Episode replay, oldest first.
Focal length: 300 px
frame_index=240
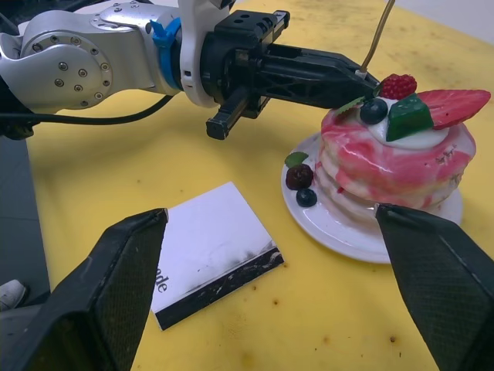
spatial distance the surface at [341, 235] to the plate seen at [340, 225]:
0.3 inches
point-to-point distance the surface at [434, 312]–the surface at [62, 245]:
9.0 inches
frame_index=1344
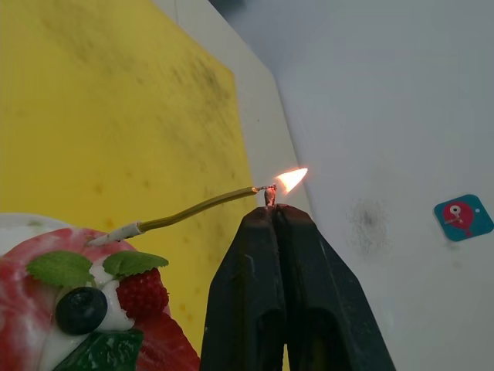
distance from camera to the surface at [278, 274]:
2.6 inches
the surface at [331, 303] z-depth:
2.4 inches
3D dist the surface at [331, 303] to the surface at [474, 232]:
23.6 inches
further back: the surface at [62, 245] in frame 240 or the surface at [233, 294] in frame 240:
The surface at [62, 245] in frame 240
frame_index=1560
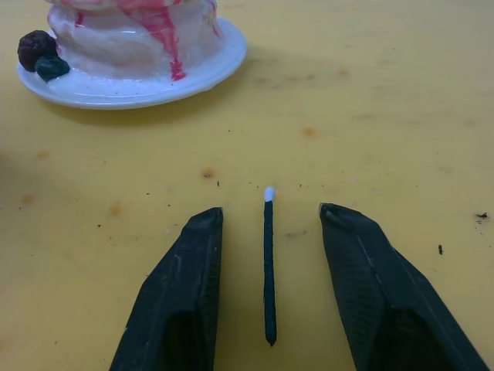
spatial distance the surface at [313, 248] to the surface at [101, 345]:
2.6 inches
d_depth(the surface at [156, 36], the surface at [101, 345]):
2.2 inches
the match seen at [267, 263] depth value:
3.7 inches
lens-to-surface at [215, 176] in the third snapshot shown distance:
4.7 inches
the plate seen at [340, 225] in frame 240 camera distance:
7.7 inches
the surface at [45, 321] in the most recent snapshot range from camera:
3.2 inches
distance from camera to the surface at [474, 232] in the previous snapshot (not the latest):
20.6 inches
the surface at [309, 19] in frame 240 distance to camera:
16.5 inches
